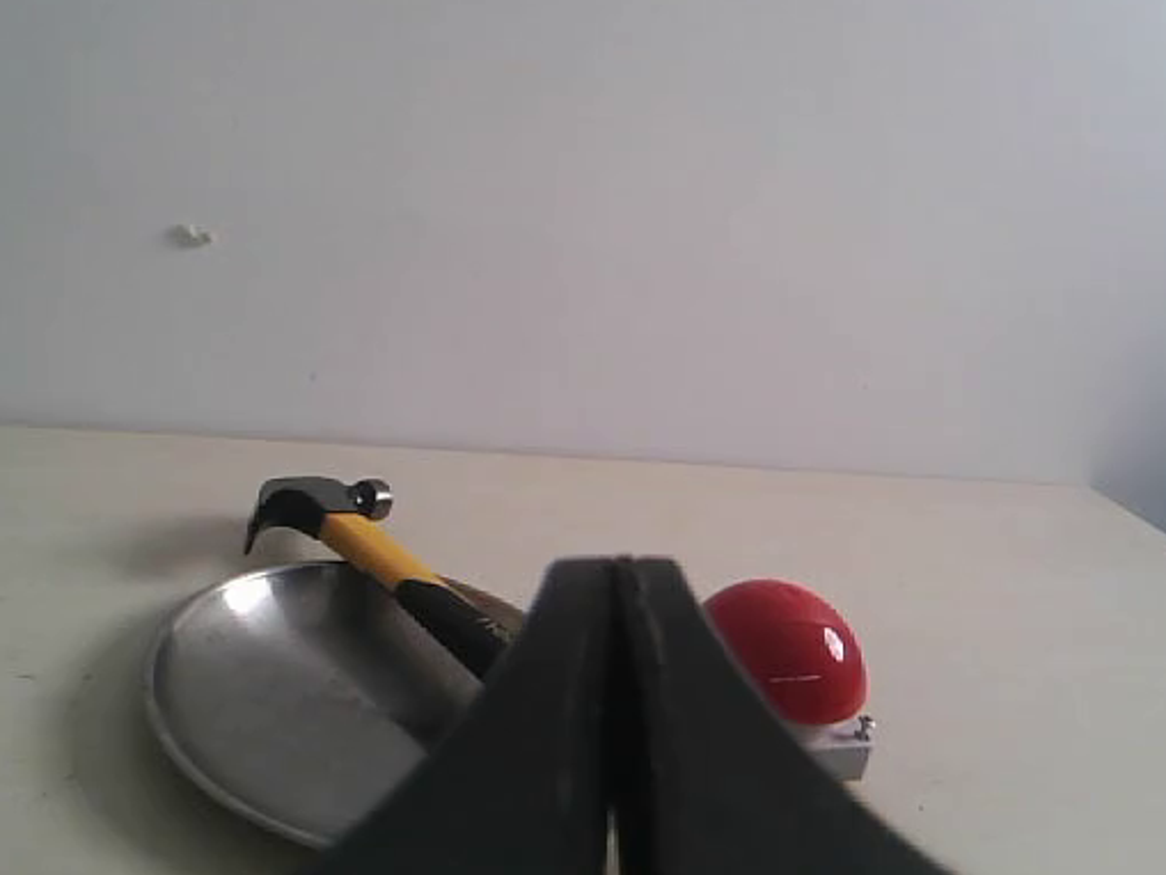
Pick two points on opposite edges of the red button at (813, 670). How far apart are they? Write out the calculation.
True size ≈ 7.6 cm
Edge pixels: (748, 583), (850, 719)
Size in the image = √((850 - 748)² + (719 - 583)²) = 170 px
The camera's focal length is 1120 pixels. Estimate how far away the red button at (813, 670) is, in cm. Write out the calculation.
Depth = focal length × true size / size in the image = 1120 × 7.6 / 170 = 50.1 cm
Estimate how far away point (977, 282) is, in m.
0.92
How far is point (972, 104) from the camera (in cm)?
83.7
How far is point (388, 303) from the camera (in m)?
0.71
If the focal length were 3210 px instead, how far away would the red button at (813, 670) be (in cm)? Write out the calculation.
Depth = focal length × true size / size in the image = 3210 × 7.6 / 170 = 143.5 cm
